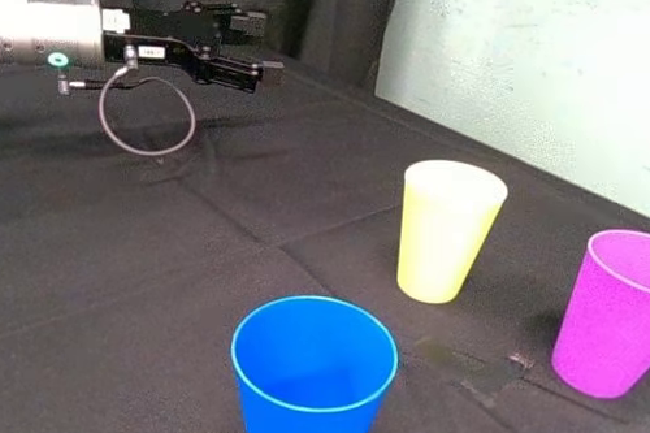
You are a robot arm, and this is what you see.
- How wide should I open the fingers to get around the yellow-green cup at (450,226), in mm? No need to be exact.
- about 54 mm
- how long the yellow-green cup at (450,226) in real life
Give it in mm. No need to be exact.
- about 96 mm
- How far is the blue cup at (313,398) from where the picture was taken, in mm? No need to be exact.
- about 251 mm
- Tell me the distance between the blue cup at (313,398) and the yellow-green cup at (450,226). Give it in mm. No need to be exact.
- about 137 mm
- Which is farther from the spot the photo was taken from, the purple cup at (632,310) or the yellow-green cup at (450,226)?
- the yellow-green cup
